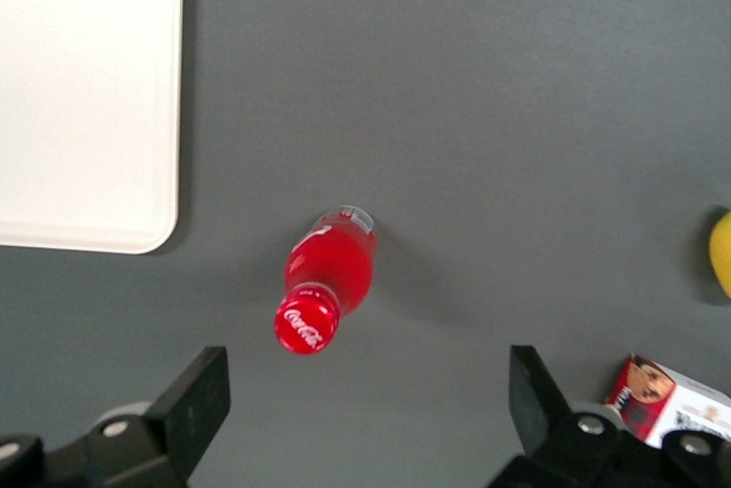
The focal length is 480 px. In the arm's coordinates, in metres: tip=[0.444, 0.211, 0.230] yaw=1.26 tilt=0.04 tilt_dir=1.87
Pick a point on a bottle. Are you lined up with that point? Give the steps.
Bottle: pixel (324, 283)
Spot straight below the gripper: (374, 241)
Gap right in the picture: about -0.024 m
Gap up in the picture: about -0.004 m
Picture right, in the arm's axes = (cos(yaw), sin(yaw)) = (cos(1.26), sin(1.26)) = (0.306, 0.952)
Picture up, in the arm's axes = (-sin(yaw), cos(yaw)) = (-0.952, 0.306)
Move = gap right * picture right + gap up * picture up = -0.024 * (0.306, 0.952) + (-0.004) * (-0.952, 0.306) = (-0.004, -0.024) m
Target = tip + move = (0.444, 0.211) + (-0.004, -0.024) = (0.440, 0.187) m
Distance to move = sqrt((-0.004)^2 + (-0.024)^2) = 0.024 m
Lined up (within 0.02 m)? 0.024 >= 0.02, so no
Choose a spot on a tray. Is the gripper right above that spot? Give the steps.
Tray: pixel (77, 77)
Spot straight below the gripper: (374, 241)
Gap right in the picture: about -0.231 m
Gap up in the picture: about 0.122 m
Picture right, in the arm's axes = (cos(yaw), sin(yaw)) = (cos(1.26), sin(1.26)) = (0.306, 0.952)
Picture up, in the arm's axes = (-sin(yaw), cos(yaw)) = (-0.952, 0.306)
Move = gap right * picture right + gap up * picture up = -0.231 * (0.306, 0.952) + 0.122 * (-0.952, 0.306) = (-0.187, -0.183) m
Target = tip + move = (0.444, 0.211) + (-0.187, -0.183) = (0.257, 0.028) m
Distance to move = sqrt((-0.187)^2 + (-0.183)^2) = 0.262 m
Lined up (within 0.02 m)? 0.262 >= 0.02, so no
